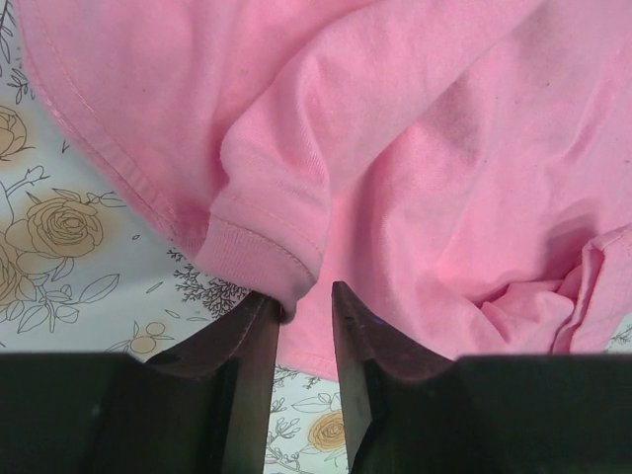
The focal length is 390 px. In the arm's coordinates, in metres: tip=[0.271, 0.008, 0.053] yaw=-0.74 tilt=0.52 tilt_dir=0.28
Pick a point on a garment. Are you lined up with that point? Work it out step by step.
Garment: at (427, 153)
Where the gripper would land: (283, 246)
Offset right in the picture ≈ 0.055 m
Offset up in the picture ≈ 0.046 m
Picture right, in the arm's axes = (cos(yaw), sin(yaw)) = (cos(-0.74), sin(-0.74)) = (0.738, -0.674)
Picture up, in the arm's axes = (-sin(yaw), cos(yaw)) = (0.674, 0.738)
Move = offset right × picture right + offset up × picture up = 0.055 × (0.738, -0.674) + 0.046 × (0.674, 0.738) = (0.072, -0.003) m
New position = tip + move = (0.271, 0.008) + (0.072, -0.003) = (0.343, 0.005) m
Distance to move = √(0.072² + (-0.003)²) = 0.072 m
Lined up (within 0.02 m)? 0.072 ≥ 0.02, so no
